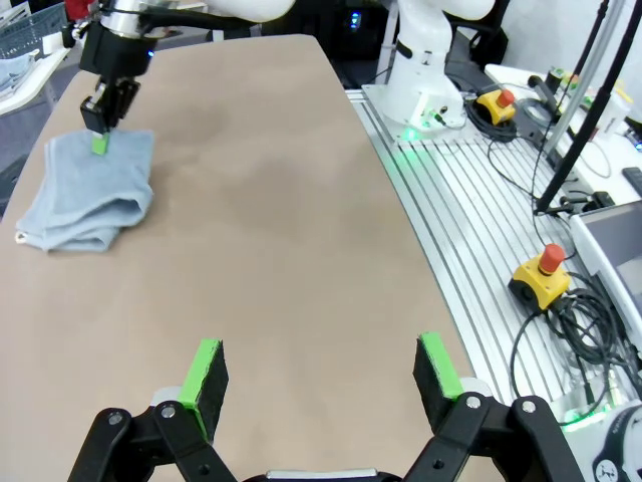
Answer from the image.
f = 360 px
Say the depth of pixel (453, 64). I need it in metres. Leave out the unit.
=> 2.519
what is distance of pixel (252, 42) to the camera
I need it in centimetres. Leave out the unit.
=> 74.0
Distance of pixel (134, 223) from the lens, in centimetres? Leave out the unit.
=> 40.1
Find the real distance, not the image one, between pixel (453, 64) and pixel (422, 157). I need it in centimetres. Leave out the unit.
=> 234.9
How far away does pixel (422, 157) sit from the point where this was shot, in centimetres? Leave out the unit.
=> 73.8
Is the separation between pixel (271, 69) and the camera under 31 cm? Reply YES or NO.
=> NO
